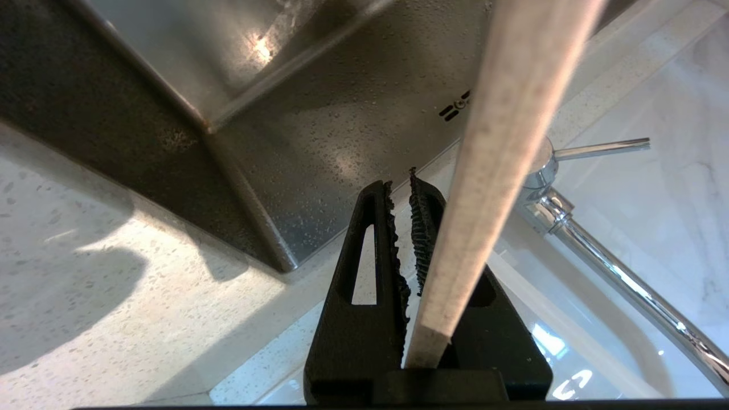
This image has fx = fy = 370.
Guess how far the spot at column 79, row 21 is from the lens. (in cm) 27.9 cm
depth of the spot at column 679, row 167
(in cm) 43.5 cm
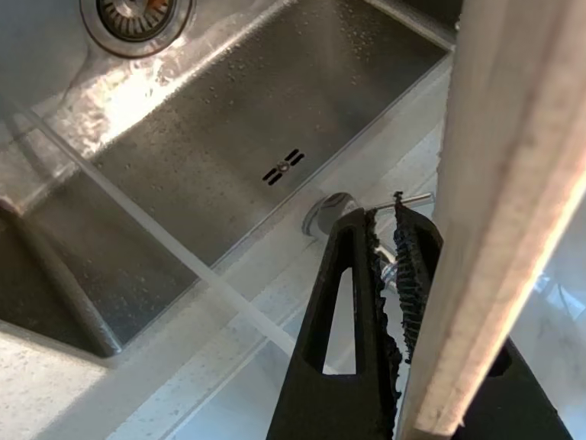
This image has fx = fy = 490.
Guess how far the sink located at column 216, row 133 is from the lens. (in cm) 56.0 cm
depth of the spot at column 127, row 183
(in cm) 54.9 cm
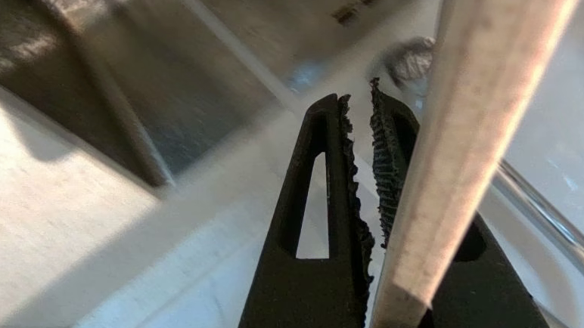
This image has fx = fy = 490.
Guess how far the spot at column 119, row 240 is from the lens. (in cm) 42.6 cm
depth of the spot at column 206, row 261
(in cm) 50.9 cm
